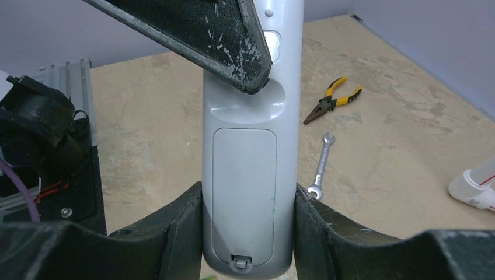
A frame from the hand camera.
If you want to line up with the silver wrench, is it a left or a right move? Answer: Right
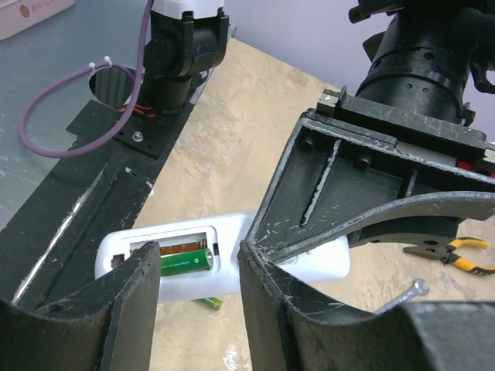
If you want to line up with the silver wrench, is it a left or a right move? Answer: Right
